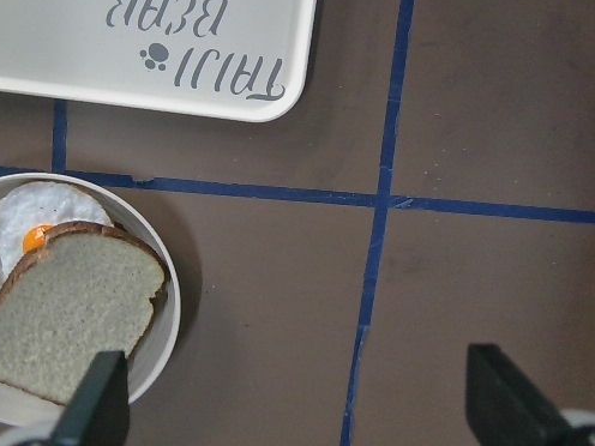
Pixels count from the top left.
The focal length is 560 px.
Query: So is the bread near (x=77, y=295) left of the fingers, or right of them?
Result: left
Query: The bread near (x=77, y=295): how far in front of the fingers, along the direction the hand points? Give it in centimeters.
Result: 22.9
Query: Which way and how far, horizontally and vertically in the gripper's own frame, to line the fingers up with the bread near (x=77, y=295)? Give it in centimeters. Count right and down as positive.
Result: [-13.6, 6.5]
